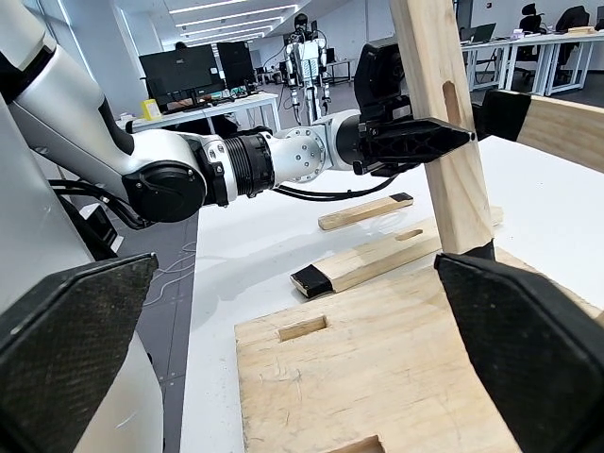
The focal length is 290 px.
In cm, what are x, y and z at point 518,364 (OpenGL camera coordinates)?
(4.6, -2.5, -6.0)

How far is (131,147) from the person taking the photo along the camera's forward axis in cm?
24.6

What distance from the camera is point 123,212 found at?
0.854ft

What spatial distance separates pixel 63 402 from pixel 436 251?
1.021 feet

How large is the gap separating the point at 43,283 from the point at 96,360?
2.2 centimetres

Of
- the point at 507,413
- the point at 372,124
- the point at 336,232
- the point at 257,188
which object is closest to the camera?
the point at 507,413

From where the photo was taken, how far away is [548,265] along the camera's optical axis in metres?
0.258

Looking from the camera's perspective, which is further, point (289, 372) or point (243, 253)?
point (243, 253)

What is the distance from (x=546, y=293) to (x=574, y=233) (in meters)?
0.327

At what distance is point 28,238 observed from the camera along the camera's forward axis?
0.446 feet

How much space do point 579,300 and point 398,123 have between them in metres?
0.173

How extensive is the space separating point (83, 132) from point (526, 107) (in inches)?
11.94

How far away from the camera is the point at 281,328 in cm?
21.7

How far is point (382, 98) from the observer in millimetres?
237

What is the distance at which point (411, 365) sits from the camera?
174 mm

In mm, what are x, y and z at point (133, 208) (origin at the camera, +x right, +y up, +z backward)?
(-145, 33, -253)

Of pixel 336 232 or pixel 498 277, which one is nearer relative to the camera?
pixel 498 277

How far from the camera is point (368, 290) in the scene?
0.235 meters

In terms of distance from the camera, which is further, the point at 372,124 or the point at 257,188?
the point at 257,188

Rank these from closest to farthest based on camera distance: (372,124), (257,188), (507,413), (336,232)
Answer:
(507,413)
(372,124)
(257,188)
(336,232)

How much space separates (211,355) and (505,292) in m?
0.230

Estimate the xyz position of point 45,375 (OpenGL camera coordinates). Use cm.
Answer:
(-4.8, -2.5, -5.4)

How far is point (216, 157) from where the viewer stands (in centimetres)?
27.9
